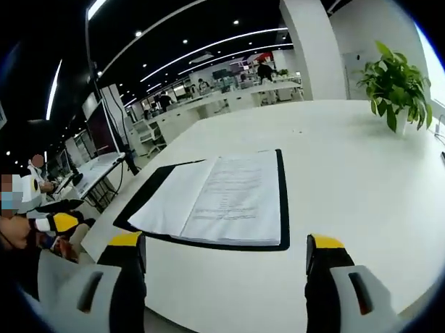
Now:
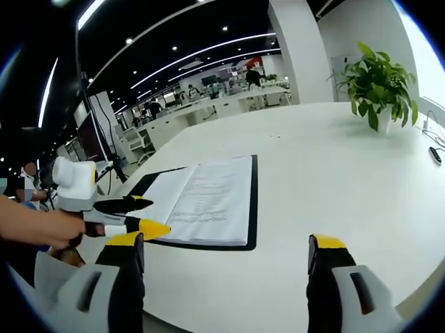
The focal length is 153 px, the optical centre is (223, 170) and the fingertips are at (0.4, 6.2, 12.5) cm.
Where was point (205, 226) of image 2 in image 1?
[234, 224]
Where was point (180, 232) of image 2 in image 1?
[205, 230]
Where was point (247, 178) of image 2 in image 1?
[274, 173]
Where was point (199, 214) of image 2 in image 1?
[226, 211]
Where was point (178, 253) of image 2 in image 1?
[204, 254]
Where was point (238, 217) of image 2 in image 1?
[270, 215]
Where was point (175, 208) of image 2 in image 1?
[196, 204]
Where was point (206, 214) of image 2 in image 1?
[233, 211]
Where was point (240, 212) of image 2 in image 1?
[271, 210]
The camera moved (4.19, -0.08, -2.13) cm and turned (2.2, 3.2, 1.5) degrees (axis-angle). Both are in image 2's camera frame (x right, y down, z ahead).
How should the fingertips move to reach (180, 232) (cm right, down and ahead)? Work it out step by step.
Match in image 1: (205, 230)
Lens distortion: too large to triangulate
Depth ≈ 28.4 cm
Right of the camera ≈ -8.8 cm
Down from the camera ≈ 12.4 cm
From the fingertips = (right, down, depth) - fingertips = (-8.8, 12.4, 28.4) - (0.4, 6.2, 12.5) = (-9.2, 6.2, 15.9) cm
Between the fingers? no
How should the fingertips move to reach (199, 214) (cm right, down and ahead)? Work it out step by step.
Match in image 1: (226, 211)
Lens distortion: small
With the camera's turn undone = (226, 211) rotated by (-2.2, -3.2, -1.5) degrees = (219, 217)
Disparity in x = 219 - 199 = 20 px
Pixels from centre = 219 - 223 = -4 px
Depth = (focal length * move right - pixels from centre * move ahead) / disparity = (153 * 4.19 - (-4) * (-2.13)) / 20 = (641.07 - 8.52) / 20 = 632.55 / 20 = 31.6 cm
Right of the camera ≈ -5.1 cm
Down from the camera ≈ 9.4 cm
From the fingertips = (right, down, depth) - fingertips = (-5.1, 9.4, 31.6) - (0.4, 6.2, 12.5) = (-5.5, 3.2, 19.1) cm
Between the fingers? no
